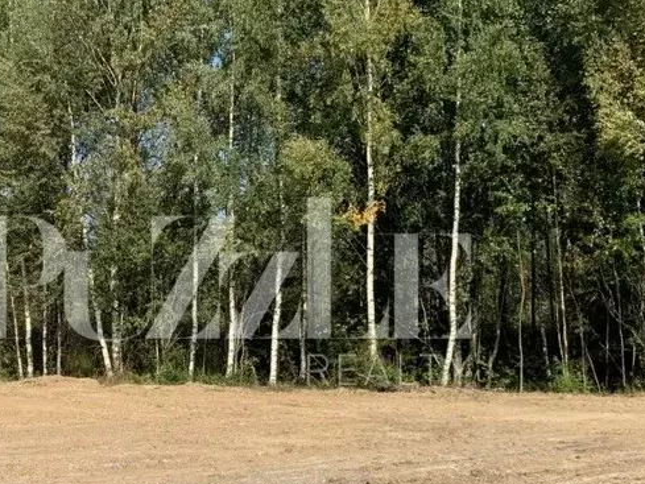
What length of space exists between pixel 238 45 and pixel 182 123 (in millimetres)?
2564

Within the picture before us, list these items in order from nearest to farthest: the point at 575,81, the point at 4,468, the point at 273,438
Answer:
the point at 4,468 → the point at 273,438 → the point at 575,81

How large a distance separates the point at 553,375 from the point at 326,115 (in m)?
8.05

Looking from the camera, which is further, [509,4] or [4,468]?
[509,4]

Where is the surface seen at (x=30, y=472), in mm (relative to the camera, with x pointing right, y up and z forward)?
(-3120, -2474, 9472)

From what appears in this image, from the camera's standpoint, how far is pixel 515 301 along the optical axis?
24366mm

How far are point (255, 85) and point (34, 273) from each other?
7.49 meters

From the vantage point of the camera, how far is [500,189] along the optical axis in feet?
70.4

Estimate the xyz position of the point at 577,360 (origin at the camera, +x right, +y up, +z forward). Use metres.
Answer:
(6.31, -2.99, 23.71)

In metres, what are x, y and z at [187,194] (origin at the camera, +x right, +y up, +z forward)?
(-3.28, 1.16, 22.23)

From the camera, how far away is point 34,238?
2292cm

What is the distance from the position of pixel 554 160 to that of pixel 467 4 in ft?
13.4

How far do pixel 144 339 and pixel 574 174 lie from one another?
439 inches

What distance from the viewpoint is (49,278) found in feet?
73.9

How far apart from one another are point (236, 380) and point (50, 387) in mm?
4447

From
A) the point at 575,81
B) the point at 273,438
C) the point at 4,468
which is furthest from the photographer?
the point at 575,81

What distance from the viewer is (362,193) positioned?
22.2 meters

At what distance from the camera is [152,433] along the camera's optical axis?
12.7m

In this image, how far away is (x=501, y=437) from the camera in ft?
40.3

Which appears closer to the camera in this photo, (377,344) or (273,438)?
(273,438)

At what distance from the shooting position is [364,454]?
35.6ft

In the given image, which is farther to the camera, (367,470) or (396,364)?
(396,364)

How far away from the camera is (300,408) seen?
16.6 metres
